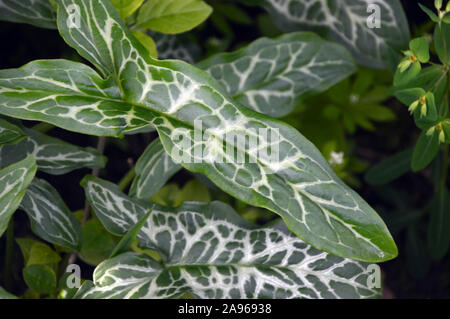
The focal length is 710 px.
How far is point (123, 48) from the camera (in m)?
0.343
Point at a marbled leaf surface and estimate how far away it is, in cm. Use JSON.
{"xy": [211, 254], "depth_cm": 37.8}
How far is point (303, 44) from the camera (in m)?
0.403
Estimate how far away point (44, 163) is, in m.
0.384
